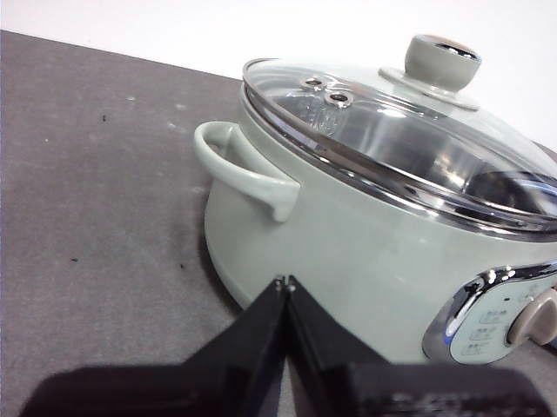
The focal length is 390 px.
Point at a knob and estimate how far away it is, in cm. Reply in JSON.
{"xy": [438, 61], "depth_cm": 23.5}
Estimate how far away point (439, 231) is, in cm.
18.6
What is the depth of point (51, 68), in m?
0.539
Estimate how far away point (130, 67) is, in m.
0.629
